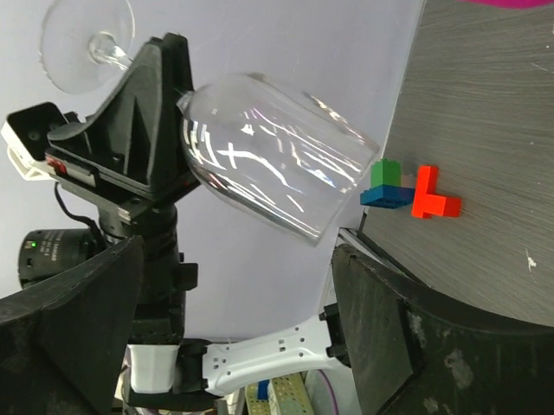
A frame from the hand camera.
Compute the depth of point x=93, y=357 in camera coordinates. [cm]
It's 9.7 centimetres away.

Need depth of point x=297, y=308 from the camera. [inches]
Somewhere near 33.3 inches.

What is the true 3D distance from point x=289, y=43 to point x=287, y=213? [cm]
roughly 58.0 centimetres

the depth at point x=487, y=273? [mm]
Looks like 457 millimetres.

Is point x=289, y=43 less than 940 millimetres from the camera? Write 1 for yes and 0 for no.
1

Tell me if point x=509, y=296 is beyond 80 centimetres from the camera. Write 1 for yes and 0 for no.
0

